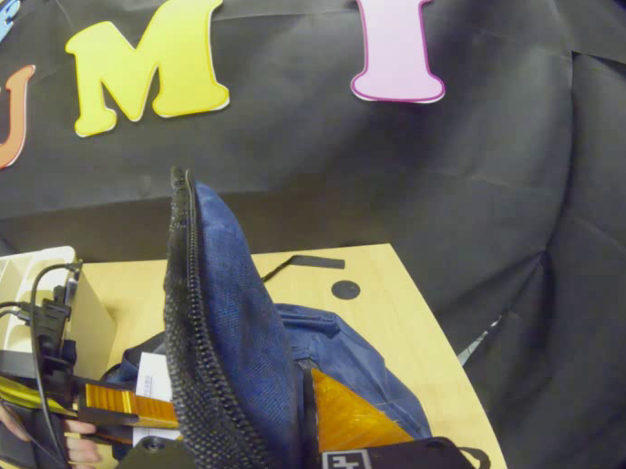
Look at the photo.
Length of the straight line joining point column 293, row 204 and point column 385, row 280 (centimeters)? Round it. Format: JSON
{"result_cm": 27}
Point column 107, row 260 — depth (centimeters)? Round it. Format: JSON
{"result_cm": 66}
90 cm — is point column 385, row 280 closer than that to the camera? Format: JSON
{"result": true}
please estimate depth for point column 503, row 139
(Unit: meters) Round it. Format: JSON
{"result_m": 0.53}
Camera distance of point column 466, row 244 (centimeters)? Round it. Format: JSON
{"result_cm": 68}
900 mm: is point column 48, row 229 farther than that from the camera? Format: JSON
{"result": false}
